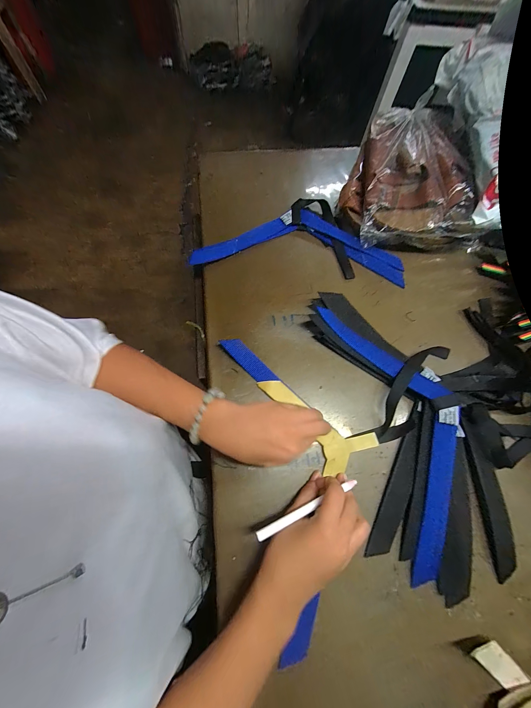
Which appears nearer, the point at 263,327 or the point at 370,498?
the point at 370,498

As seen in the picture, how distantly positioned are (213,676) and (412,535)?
0.239 meters

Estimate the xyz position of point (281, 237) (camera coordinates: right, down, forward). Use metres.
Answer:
(0.030, -0.211, 0.443)

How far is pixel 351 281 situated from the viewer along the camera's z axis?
1.380 ft

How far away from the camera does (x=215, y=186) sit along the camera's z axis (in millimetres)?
531

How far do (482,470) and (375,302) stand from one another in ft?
0.902

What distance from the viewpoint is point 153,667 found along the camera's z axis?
0.557 feet

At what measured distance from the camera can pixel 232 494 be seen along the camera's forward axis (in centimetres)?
30.4

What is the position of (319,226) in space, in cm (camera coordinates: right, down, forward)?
(9.9, -23.1, 44.5)

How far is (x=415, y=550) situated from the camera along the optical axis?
284 mm

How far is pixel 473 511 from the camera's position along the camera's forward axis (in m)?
0.309

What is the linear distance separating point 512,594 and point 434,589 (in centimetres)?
9.3

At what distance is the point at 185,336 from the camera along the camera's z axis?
1.499ft

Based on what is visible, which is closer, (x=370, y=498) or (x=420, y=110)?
(x=370, y=498)

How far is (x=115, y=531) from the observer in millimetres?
172

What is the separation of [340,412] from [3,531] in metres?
0.324

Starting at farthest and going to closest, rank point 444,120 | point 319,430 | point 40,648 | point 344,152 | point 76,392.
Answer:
1. point 344,152
2. point 444,120
3. point 319,430
4. point 76,392
5. point 40,648

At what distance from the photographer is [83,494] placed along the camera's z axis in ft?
0.525

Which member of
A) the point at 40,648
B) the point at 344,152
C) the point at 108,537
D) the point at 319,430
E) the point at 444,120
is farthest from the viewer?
the point at 344,152

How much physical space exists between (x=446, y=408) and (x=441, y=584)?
199 millimetres

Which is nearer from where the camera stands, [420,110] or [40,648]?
[40,648]

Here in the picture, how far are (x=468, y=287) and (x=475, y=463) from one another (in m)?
0.296

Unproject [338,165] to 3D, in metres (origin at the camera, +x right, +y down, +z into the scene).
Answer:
(0.161, -0.418, 0.543)
